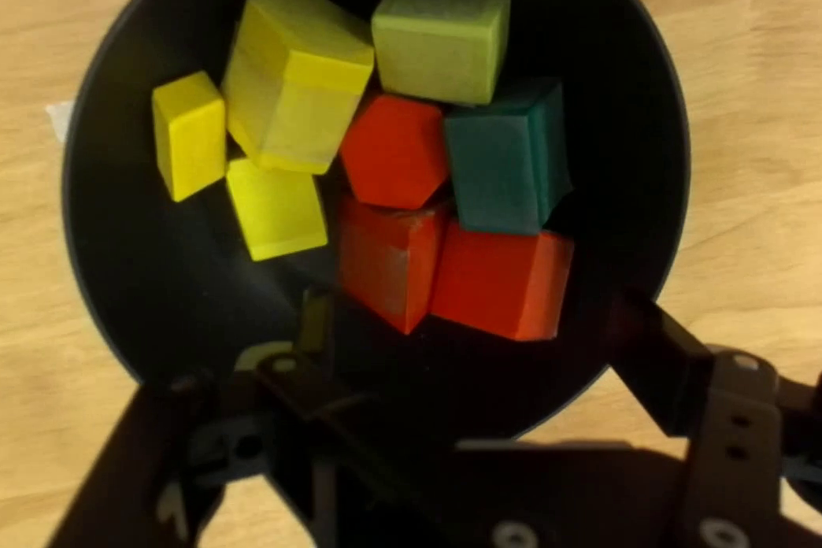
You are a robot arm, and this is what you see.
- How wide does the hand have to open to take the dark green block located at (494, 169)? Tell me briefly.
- Something like 3.8 cm.
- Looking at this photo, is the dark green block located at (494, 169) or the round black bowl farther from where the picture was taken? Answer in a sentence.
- It would be the round black bowl.
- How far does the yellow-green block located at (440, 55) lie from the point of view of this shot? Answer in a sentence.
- That's 16.0 cm.
